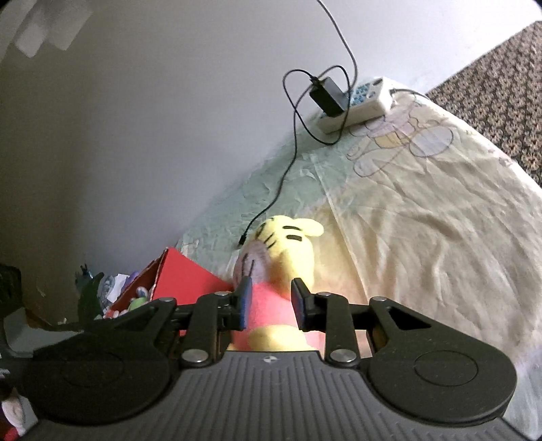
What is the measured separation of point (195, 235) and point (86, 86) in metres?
0.54

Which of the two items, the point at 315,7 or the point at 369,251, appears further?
the point at 315,7

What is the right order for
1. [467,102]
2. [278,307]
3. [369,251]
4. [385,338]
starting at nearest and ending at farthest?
[385,338], [278,307], [369,251], [467,102]

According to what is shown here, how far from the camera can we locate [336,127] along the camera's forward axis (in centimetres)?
43.9

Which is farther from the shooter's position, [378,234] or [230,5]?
[230,5]

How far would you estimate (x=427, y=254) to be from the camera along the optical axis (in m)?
0.20

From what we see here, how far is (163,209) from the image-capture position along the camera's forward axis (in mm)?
732

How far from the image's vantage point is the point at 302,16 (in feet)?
1.34

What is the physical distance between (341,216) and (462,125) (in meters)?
0.21

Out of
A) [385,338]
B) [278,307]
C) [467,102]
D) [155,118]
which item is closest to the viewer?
[385,338]

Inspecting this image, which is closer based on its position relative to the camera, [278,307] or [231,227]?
[278,307]

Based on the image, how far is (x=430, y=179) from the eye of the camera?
0.24 m

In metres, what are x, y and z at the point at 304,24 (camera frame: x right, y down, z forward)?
(0.070, -0.422, 0.422)

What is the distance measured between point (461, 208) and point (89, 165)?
87.3cm

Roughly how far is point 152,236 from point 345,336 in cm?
85.7

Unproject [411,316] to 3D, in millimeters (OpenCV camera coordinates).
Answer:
(48, 33, 73)

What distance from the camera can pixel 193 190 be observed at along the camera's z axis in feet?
2.27

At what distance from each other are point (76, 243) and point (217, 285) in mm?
876

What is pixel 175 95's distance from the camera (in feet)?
1.71

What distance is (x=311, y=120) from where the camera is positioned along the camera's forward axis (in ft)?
1.85

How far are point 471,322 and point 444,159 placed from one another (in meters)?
0.18

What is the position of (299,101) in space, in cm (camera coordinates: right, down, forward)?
(6.5, -27.5, 53.8)

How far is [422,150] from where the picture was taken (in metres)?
0.27
